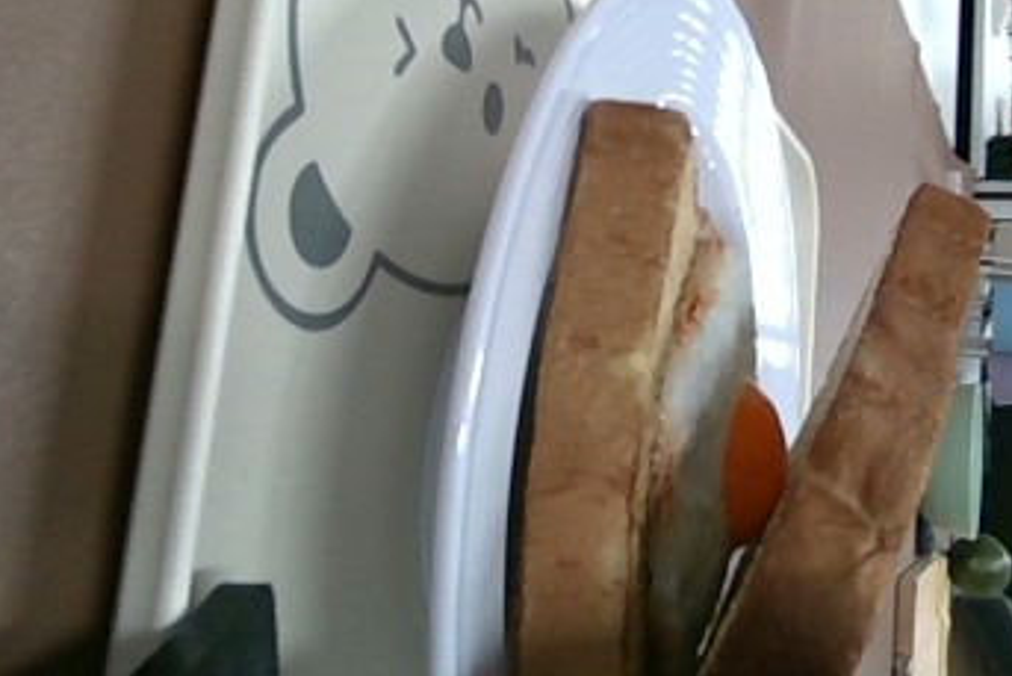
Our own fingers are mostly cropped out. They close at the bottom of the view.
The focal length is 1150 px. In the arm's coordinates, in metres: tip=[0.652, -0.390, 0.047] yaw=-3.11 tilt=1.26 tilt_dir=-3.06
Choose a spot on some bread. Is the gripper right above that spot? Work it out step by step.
Bread: at (786, 647)
Where the gripper would land: (515, 640)
Offset right in the picture ~ 0.012 m
Offset up in the picture ~ -0.002 m
Picture right, in the arm's axes = (cos(yaw), sin(yaw)) = (cos(-3.11), sin(-3.11)) = (-1.000, -0.032)
Picture up, in the arm's axes = (-sin(yaw), cos(yaw)) = (0.032, -1.000)
Move = offset right * picture right + offset up * picture up = 0.012 * (-1.000, -0.032) + (-0.002) * (0.032, -1.000) = (-0.012, 0.002) m
Goal = tip + move = (0.652, -0.390) + (-0.012, 0.002) = (0.640, -0.388) m
Distance to move = sqrt((-0.012)**2 + 0.002**2) = 0.012 m
Lined up (within 0.02 m)? 0.012 < 0.02, so yes
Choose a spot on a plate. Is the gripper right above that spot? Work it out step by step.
Plate: at (662, 36)
Where the gripper would land: (515, 640)
Offset right in the picture ~ 0.073 m
Offset up in the picture ~ 0.097 m
Picture right, in the arm's axes = (cos(yaw), sin(yaw)) = (cos(-3.11), sin(-3.11)) = (-1.000, -0.032)
Picture up, in the arm's axes = (-sin(yaw), cos(yaw)) = (0.032, -1.000)
Move = offset right * picture right + offset up * picture up = 0.073 * (-1.000, -0.032) + 0.097 * (0.032, -1.000) = (-0.070, -0.099) m
Goal = tip + move = (0.652, -0.390) + (-0.070, -0.099) = (0.582, -0.489) m
Distance to move = sqrt((-0.070)**2 + (-0.099)**2) = 0.121 m
Lined up (within 0.02 m)? 0.121 >= 0.02, so no
